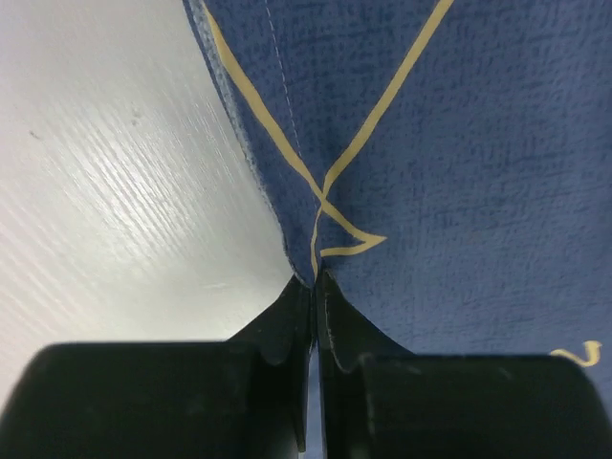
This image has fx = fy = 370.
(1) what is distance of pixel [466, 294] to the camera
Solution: Somewhere near 15 cm.
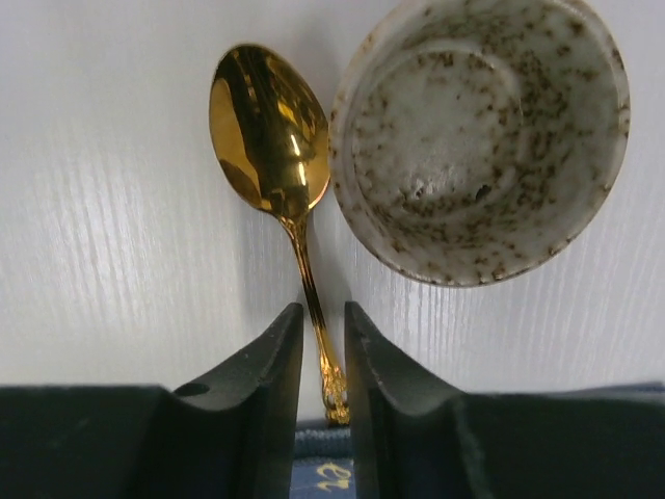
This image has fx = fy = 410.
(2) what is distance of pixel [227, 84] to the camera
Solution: Somewhere near 11 cm.
